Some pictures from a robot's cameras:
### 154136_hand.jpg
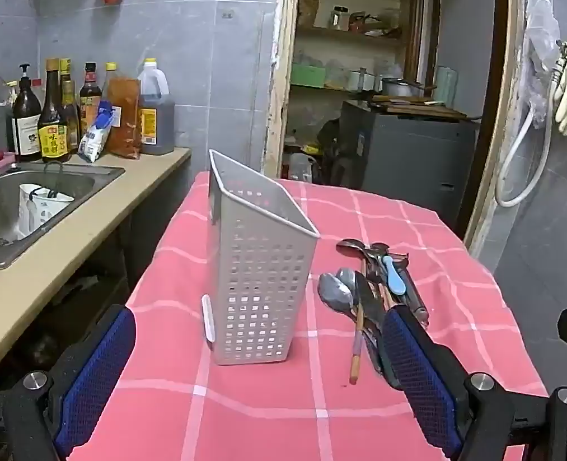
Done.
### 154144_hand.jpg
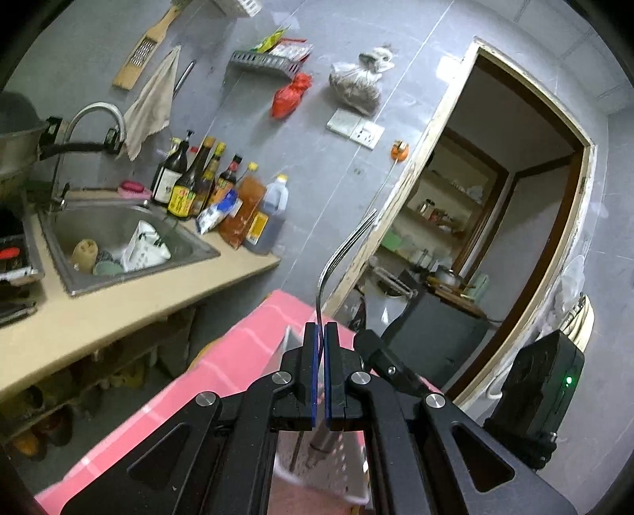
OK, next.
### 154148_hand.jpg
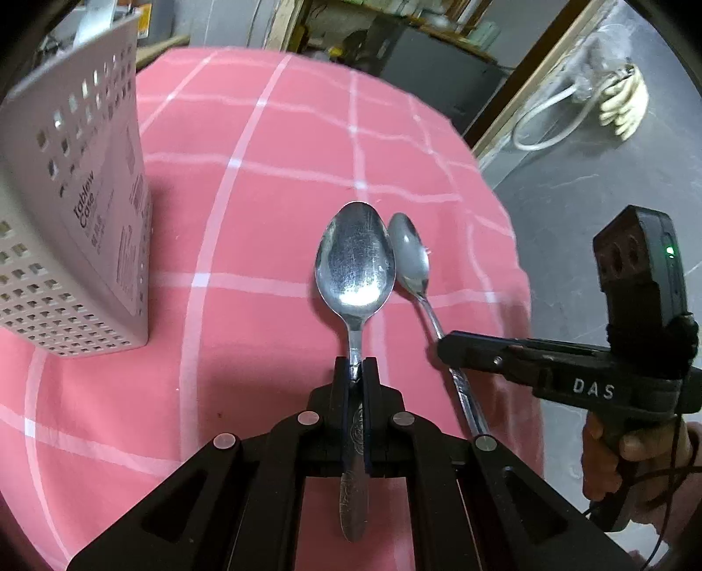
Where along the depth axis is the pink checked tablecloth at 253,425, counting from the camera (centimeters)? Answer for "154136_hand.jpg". 23.9
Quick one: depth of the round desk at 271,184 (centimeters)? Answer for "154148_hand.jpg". 18.3
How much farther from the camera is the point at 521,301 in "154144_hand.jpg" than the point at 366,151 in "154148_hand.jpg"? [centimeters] 49.5
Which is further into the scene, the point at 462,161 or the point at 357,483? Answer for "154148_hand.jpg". point at 462,161
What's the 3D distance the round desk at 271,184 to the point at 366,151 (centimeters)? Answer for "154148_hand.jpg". 11.4
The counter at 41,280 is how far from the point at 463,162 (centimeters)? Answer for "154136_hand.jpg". 147.8
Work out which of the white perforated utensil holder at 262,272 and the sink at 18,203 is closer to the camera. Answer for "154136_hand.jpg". white perforated utensil holder
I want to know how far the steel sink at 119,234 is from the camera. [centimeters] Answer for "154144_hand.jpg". 52.3
